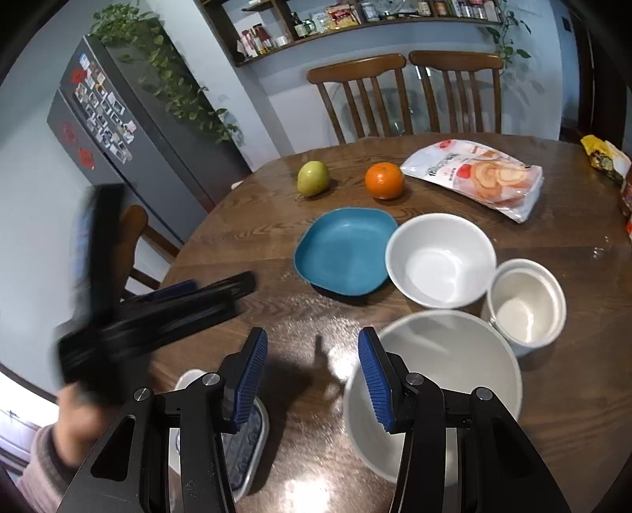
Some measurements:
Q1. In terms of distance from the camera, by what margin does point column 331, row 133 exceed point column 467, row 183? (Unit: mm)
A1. Around 985 mm deeper.

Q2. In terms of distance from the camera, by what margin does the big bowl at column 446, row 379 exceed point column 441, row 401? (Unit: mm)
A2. Around 118 mm deeper.

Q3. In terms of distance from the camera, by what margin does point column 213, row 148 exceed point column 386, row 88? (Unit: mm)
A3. Around 230 mm deeper.

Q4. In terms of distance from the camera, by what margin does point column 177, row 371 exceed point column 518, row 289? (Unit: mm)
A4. Around 126 mm deeper.

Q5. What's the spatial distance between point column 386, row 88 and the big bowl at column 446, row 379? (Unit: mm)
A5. approx 1243 mm

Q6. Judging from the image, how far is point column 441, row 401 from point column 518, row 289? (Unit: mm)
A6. Roughly 200 mm in a straight line.

